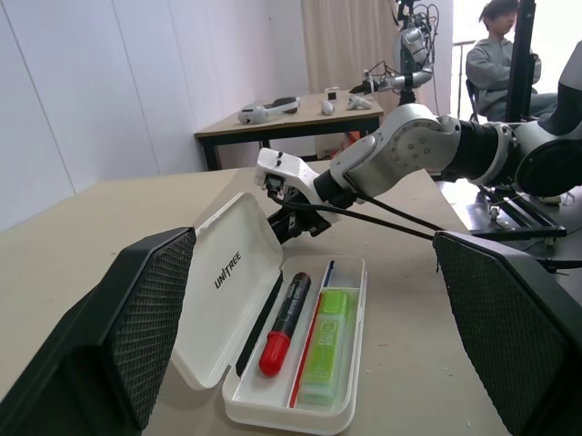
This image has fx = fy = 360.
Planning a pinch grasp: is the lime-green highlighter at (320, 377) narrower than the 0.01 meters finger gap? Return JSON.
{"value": false}

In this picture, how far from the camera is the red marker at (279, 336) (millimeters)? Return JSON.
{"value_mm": 267}

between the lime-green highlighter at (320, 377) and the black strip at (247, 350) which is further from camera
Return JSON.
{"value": "black strip"}

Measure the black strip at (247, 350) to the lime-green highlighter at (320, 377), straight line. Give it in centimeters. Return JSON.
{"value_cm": 6.6}

